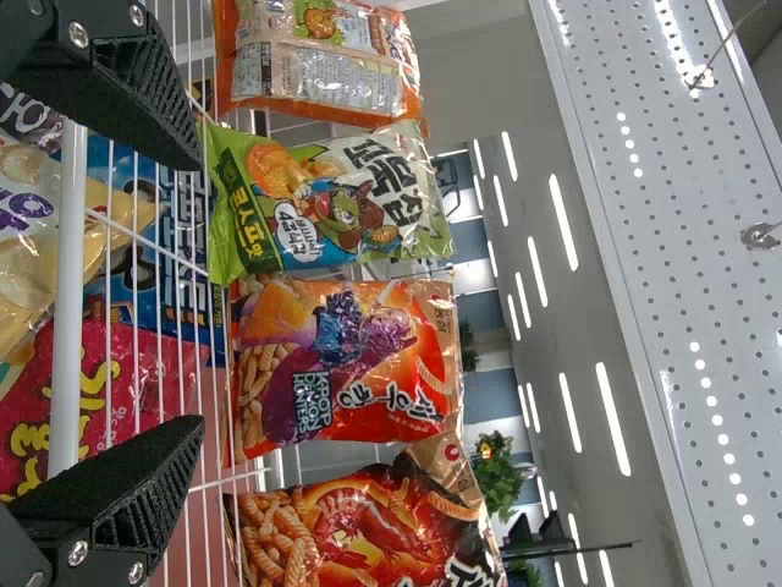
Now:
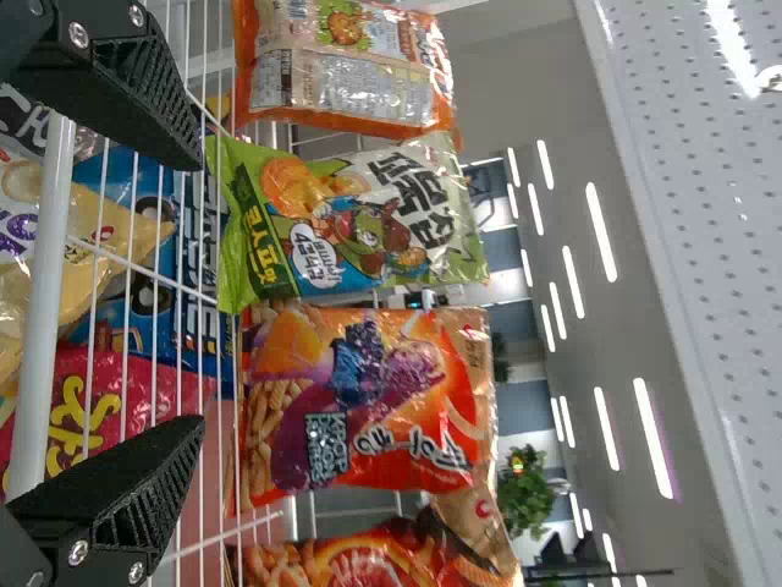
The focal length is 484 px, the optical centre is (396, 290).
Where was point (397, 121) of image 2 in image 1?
[369, 111]
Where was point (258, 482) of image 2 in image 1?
[250, 435]
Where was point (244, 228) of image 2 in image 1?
[232, 207]
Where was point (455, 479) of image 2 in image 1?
[426, 428]
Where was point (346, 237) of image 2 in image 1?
[325, 216]
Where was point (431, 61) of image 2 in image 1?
[400, 55]
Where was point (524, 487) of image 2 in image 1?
[493, 472]
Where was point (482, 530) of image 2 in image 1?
[451, 470]
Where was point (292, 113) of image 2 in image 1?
[271, 101]
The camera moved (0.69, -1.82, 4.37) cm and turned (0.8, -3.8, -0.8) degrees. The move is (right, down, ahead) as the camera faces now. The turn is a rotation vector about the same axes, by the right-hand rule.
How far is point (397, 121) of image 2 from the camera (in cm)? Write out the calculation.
In image 1: (369, 111)
Lens distortion: small
Corrected for the turn = (369, 111) rotated by (-0.8, 3.8, 0.8) degrees = (404, 119)
Parallax in x = 404 - 397 = 7 px, too small to triangulate
Depth by eye ≈ 48.1 cm
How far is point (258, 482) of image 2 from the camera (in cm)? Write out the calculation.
In image 1: (250, 435)
Lens distortion: small
Corrected for the turn = (250, 435) rotated by (-0.8, 3.8, 0.8) degrees = (282, 438)
Parallax in y = 438 - 482 = -44 px
Pixels from centre = 438 - 290 = 148 px
Depth = (focal length * move down - pixels from centre * move ahead) / parallax = (484 * (-1.82) - 148 * 4.37) / (-44) = (-880.88 - 646.76) / (-44) = -1527.64 / (-44) = 34.7 cm
